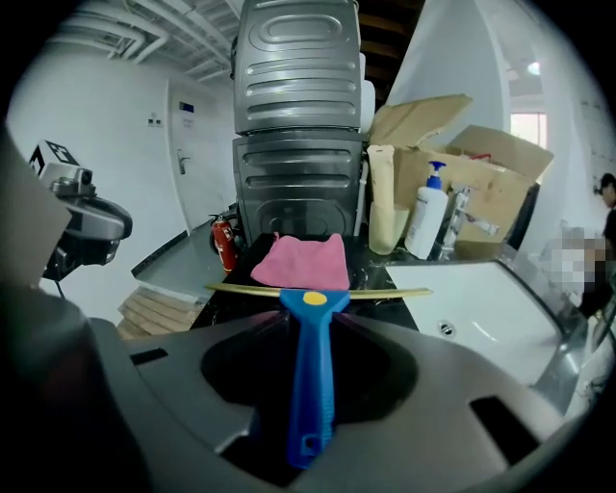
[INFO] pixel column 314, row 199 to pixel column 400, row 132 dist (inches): 15
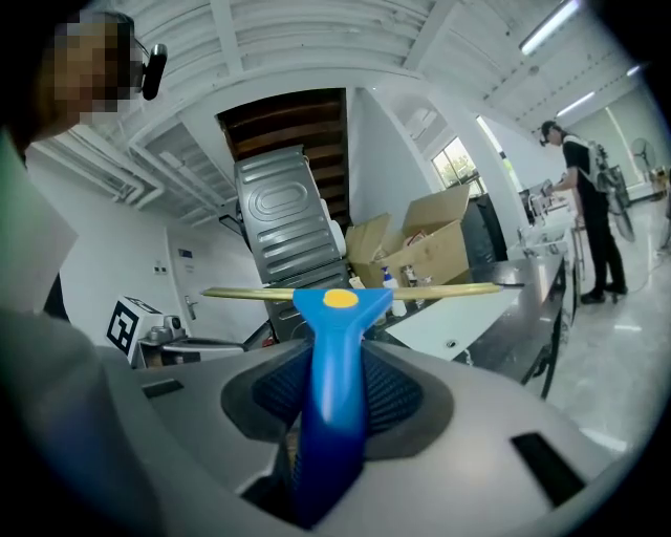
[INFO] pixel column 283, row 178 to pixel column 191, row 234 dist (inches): 92
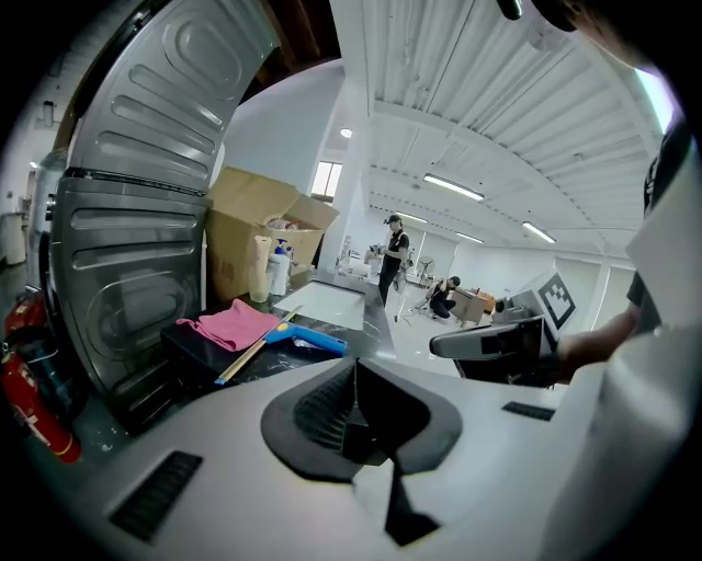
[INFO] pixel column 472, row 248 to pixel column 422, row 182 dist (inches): 97
